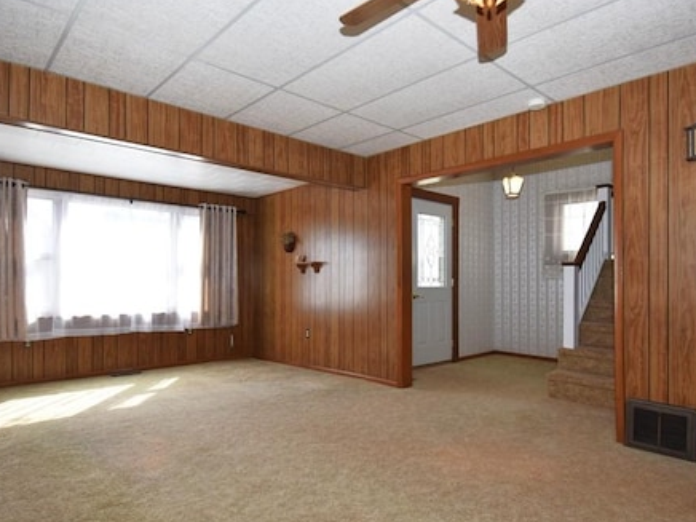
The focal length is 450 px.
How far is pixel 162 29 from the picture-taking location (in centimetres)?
251

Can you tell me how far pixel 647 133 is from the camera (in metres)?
2.97

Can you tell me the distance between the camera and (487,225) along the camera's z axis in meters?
6.99

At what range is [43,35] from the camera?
2590mm

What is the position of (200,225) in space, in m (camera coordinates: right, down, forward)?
(-2.01, -0.46, 6.25)

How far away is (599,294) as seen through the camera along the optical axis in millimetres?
5117

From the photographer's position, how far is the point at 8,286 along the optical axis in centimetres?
478

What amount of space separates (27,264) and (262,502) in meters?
4.32

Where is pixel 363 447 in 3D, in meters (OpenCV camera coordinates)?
(0.10, 1.24, 2.89)

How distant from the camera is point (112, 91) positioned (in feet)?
10.8

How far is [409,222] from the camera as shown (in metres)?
4.74

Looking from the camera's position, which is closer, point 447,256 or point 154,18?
point 154,18

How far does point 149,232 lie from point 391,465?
456 centimetres

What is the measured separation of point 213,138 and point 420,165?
76.6 inches

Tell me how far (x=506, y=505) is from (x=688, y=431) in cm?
147

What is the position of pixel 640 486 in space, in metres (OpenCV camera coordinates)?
(1.57, 1.21, 2.29)

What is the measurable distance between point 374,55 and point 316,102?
0.84 metres

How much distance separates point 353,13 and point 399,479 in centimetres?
229

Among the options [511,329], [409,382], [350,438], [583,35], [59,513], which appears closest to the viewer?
[59,513]

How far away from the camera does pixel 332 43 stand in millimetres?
2633

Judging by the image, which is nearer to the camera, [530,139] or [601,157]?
[530,139]

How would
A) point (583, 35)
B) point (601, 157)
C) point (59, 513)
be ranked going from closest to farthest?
point (59, 513), point (583, 35), point (601, 157)

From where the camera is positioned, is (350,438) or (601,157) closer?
(350,438)
